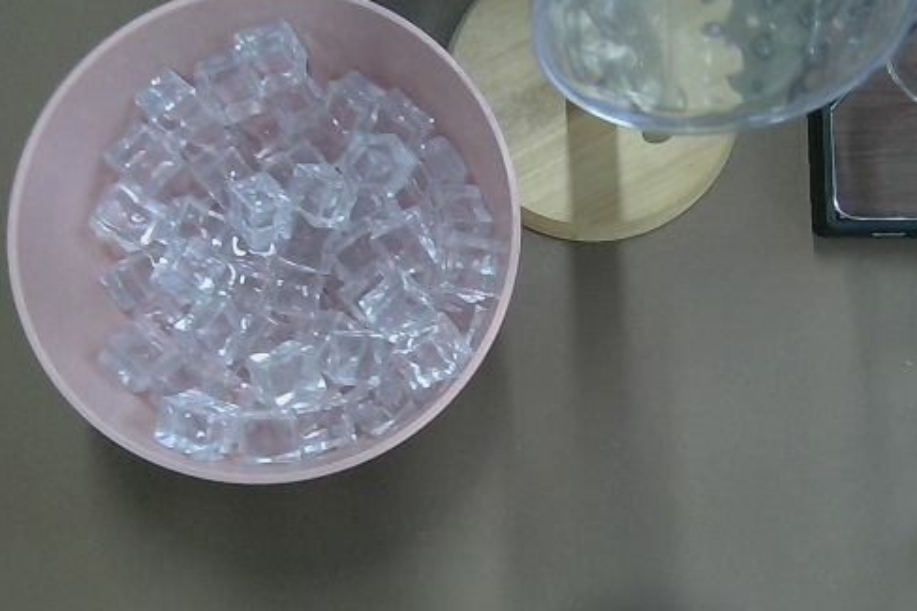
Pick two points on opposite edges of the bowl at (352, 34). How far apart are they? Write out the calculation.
Real span ≈ 19.9 cm
Edge pixels: (8, 233), (519, 233)
Apparent span = 519 − 8 = 511 px
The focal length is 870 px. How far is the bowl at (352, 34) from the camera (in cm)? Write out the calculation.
Distance = focal length × real span / apparent span = 870 × 19.9 / 511 = 33.9 cm
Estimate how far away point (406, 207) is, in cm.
38.3
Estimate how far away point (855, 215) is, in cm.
43.3
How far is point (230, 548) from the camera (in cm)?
42.0
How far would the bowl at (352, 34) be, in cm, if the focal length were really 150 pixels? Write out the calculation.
Distance = focal length × real span / apparent span = 150 × 19.9 / 511 = 5.8 cm
